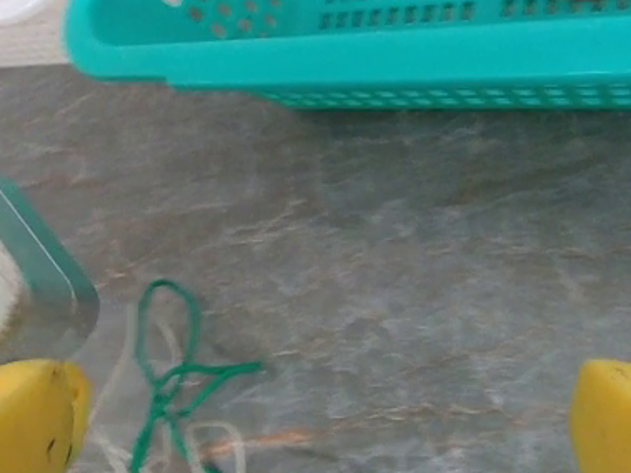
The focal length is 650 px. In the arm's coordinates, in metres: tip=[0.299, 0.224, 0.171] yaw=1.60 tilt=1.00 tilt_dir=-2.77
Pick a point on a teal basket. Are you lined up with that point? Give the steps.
Teal basket: at (445, 60)
Spot straight below the gripper: (532, 436)
Offset right in the picture: about 0.010 m, ignoring height (the point only appears left of the landing spot because of the viewpoint)
Offset up in the picture: about 0.083 m
Picture right, in the arm's axes = (cos(yaw), sin(yaw)) = (cos(1.60), sin(1.60)) = (-0.029, 1.000)
Picture up, in the arm's axes = (-sin(yaw), cos(yaw)) = (-1.000, -0.029)
Move = offset right * picture right + offset up * picture up = 0.010 * (-0.029, 1.000) + 0.083 * (-1.000, -0.029) = (-0.083, 0.008) m
Target = tip + move = (0.299, 0.224) + (-0.083, 0.008) = (0.216, 0.232) m
Distance to move = sqrt((-0.083)^2 + 0.008^2) = 0.083 m
Lined up (within 0.02 m)? 0.083 >= 0.02, so no
